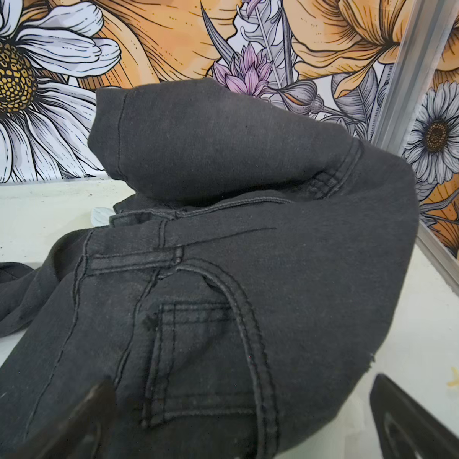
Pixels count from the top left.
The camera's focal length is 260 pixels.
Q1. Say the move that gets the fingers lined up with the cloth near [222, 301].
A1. The planar move that aligns the end effector with the cloth is 8 millimeters left and 4 millimeters up.

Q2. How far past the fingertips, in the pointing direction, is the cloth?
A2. The along-axis distance from the fingertips to the cloth works out to 42 millimeters.

